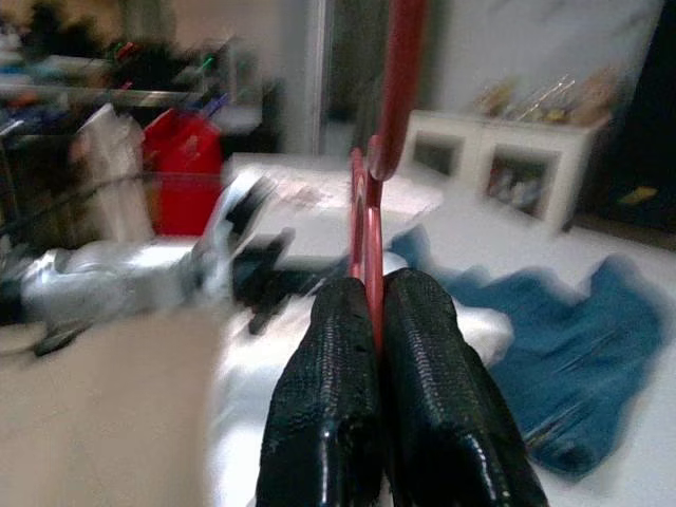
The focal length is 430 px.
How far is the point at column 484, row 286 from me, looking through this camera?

The point at column 484, row 286 lies at roughly 23.3 inches from the camera.

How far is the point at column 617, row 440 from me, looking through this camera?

The point at column 617, row 440 lies at roughly 13.7 inches from the camera.

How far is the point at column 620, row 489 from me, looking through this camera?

The point at column 620, row 489 lies at roughly 12.7 inches from the camera.

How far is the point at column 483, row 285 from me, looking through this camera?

The point at column 483, row 285 lies at roughly 23.5 inches from the camera.

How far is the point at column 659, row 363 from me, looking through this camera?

The point at column 659, row 363 lies at roughly 18.7 inches from the camera.

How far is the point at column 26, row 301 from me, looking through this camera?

The point at column 26, row 301 lies at roughly 12.1 inches from the camera.

